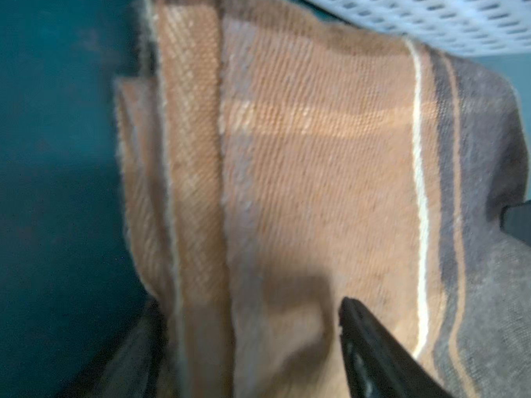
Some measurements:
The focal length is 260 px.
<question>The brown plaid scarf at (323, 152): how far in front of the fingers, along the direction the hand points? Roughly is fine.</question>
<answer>28 mm</answer>
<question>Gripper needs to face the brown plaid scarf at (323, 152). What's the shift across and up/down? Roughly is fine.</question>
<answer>right: 26 mm, up: 49 mm</answer>
